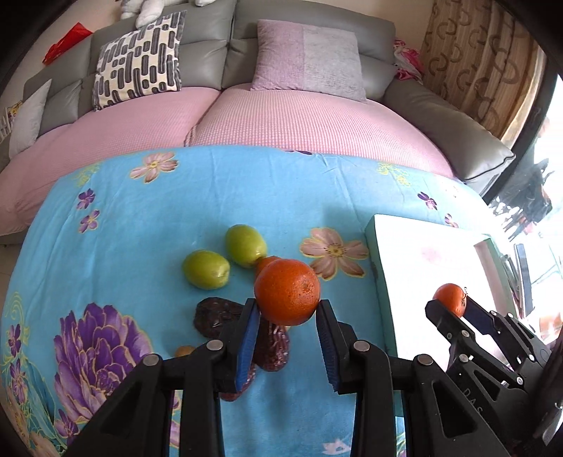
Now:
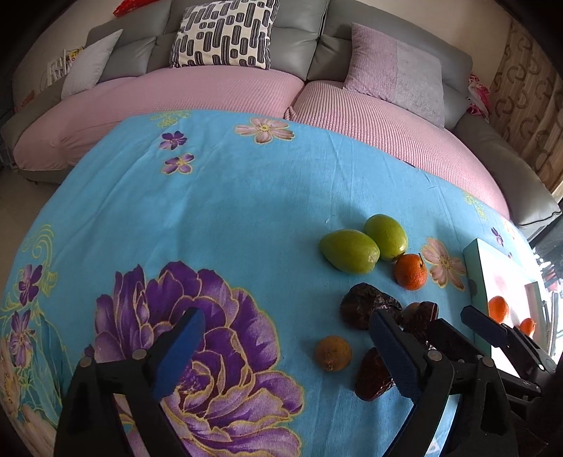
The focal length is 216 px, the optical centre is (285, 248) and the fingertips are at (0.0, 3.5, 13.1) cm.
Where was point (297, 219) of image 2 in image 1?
[169, 248]
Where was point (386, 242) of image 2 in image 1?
[239, 251]
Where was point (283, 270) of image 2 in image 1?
[155, 295]
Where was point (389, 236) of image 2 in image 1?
[241, 245]
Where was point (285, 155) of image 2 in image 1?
[166, 188]
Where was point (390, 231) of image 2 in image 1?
[243, 239]
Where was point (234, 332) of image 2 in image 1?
[126, 348]
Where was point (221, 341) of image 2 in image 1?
[120, 356]
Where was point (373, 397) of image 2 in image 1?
[234, 397]
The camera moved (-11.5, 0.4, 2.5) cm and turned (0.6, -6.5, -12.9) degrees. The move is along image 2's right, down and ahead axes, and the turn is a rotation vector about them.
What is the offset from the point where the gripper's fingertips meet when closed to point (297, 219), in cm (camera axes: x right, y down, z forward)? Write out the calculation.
Match in image 1: (169, 248)
Lens distortion: too large to triangulate
Estimated depth ≈ 20.7 cm
Right of the camera = (x - centre x) * depth / focal length = (297 - 285) * 20.7 / 216 = 1.1 cm
Down from the camera = (y - centre y) * depth / focal length = (219 - 248) * 20.7 / 216 = -2.8 cm
Offset = (right, down, depth) - fingertips = (1.1, -2.8, 20.7) - (0.0, 3.5, 13.1) = (1.1, -6.3, 7.6) cm
Between the fingers? no
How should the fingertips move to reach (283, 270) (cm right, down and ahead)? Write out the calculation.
Match in image 1: (155, 295)
Lens distortion: too large to triangulate
Estimated depth ≈ 17.5 cm
Right of the camera = (x - centre x) * depth / focal length = (283 - 285) * 17.5 / 216 = -0.2 cm
Down from the camera = (y - centre y) * depth / focal length = (270 - 248) * 17.5 / 216 = 1.8 cm
Offset = (right, down, depth) - fingertips = (-0.2, 1.8, 17.5) - (0.0, 3.5, 13.1) = (-0.2, -1.7, 4.4) cm
Between the fingers? no
